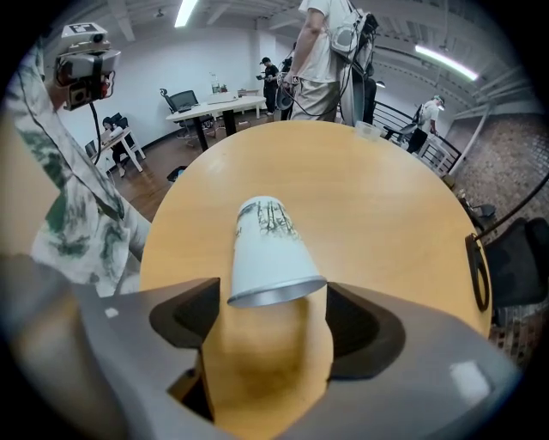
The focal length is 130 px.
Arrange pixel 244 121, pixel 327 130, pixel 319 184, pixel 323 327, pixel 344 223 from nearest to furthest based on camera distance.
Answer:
pixel 323 327 < pixel 344 223 < pixel 319 184 < pixel 327 130 < pixel 244 121

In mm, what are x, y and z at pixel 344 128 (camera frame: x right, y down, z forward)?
(310, -405, 467)

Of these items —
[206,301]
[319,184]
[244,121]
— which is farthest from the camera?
[244,121]

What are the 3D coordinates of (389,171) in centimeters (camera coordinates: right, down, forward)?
(32.1, -13.4, 27.9)

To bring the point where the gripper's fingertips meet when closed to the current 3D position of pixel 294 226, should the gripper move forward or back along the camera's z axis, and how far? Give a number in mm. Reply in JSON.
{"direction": "forward", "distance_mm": 69}

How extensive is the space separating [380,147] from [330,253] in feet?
1.712

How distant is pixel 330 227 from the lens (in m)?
0.175

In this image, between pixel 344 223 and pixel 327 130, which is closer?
pixel 344 223

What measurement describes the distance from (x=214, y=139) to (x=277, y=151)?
2.610 metres

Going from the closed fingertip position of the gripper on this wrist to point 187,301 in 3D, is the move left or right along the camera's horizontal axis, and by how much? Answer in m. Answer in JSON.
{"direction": "left", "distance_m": 0.035}

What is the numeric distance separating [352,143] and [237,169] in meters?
0.389

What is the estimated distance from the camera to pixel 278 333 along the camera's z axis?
0.101 m

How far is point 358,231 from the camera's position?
171 mm

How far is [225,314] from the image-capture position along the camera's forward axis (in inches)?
4.31

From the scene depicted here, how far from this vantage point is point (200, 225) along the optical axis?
17.3 cm

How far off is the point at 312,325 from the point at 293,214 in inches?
5.51

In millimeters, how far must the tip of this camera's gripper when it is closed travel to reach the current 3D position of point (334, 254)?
93

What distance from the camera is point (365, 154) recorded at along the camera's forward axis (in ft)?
1.066

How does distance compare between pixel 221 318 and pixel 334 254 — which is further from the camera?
pixel 334 254

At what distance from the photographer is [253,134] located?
0.367 meters

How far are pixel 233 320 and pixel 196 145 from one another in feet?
9.420

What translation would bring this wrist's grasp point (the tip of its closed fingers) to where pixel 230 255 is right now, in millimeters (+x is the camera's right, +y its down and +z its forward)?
(-47, -9, 42)

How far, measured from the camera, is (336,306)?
0.216 ft

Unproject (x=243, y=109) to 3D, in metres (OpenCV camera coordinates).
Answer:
(-0.958, -3.311, 3.162)

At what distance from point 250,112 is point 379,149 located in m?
4.444

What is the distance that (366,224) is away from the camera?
178mm

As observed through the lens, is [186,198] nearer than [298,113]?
Yes
